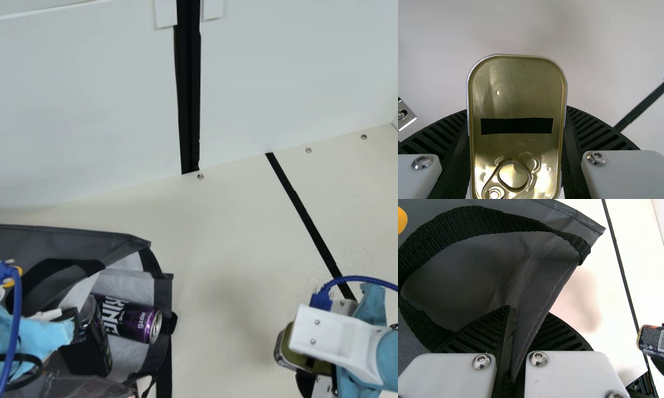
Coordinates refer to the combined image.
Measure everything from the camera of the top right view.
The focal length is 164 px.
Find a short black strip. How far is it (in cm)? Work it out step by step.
Pixel: (516, 126)
Edge pixels: (481, 126), (552, 125)
Span in the image = √((552 - 481)² + (126 - 125)²) = 71 px
True span ≈ 4.1 cm
Distance from the camera = focal length · true span / span in the image = 164 · 4.1 / 71 = 9.5 cm
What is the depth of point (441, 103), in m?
0.23
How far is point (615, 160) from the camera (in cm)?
6.1
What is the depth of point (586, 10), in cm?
27.5
